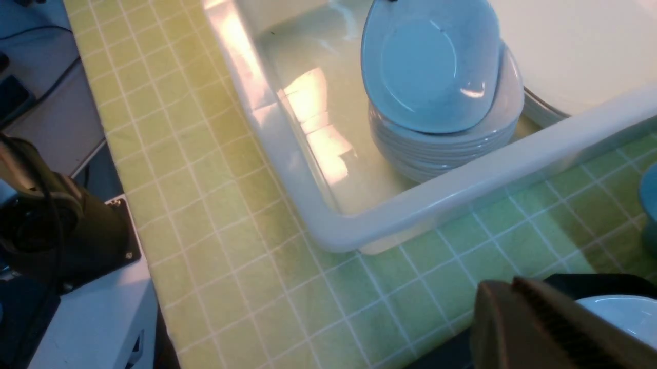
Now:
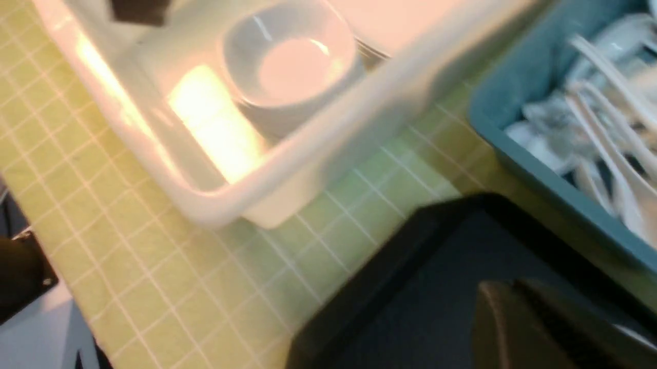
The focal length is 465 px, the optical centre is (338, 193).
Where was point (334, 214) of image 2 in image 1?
[442, 257]
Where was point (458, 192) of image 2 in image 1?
[588, 265]
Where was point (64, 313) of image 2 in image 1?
[139, 290]
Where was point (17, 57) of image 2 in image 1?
[145, 23]
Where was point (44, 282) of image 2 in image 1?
[126, 255]
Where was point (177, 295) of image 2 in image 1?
[259, 302]
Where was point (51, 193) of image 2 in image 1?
[153, 165]
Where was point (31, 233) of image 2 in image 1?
[122, 202]
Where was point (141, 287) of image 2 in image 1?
[224, 284]
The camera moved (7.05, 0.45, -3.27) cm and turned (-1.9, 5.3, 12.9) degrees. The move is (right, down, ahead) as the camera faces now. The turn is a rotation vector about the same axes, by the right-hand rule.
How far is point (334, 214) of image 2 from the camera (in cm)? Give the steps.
Match in image 1: (442, 257)
Lens distortion: small
Corrected for the turn = (442, 257) rotated by (1.9, -5.3, -12.9) degrees = (407, 221)
Disparity in x = 407 - 334 = 73 px
Pixels from centre = 407 - 338 = 69 px
Depth = (focal length × move right - pixels from centre × move ahead) / disparity = (465 × 7.05 - 69 × (-3.27)) / 73 = (3278.25 - (-225.63)) / 73 = 3503.88 / 73 = 48.0 cm
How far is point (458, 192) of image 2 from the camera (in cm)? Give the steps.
Match in image 1: (588, 265)
Lens distortion: small
Corrected for the turn = (588, 265) rotated by (1.9, -5.3, -12.9) degrees = (542, 196)
Disparity in x = 542 - 458 = 84 px
Pixels from centre = 542 - 338 = 204 px
Depth = (focal length × move right - pixels from centre × move ahead) / disparity = (465 × 7.05 - 204 × (-3.27)) / 84 = (3278.25 - (-667.08)) / 84 = 3945.33 / 84 = 47.0 cm
